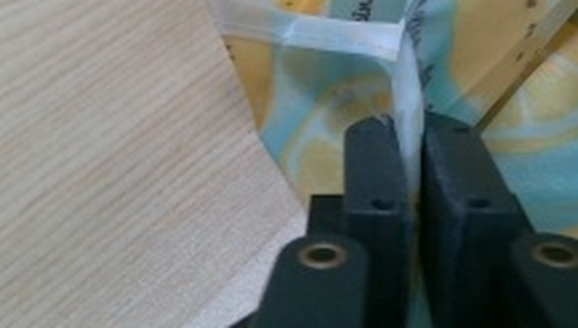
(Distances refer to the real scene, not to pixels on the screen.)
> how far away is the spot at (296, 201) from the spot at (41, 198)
0.060 m
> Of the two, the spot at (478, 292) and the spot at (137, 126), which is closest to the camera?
the spot at (478, 292)
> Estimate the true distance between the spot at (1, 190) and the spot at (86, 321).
0.038 m
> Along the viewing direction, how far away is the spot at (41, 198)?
0.137 m
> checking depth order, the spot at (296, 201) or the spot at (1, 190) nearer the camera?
the spot at (296, 201)
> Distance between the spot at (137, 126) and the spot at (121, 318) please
0.042 m
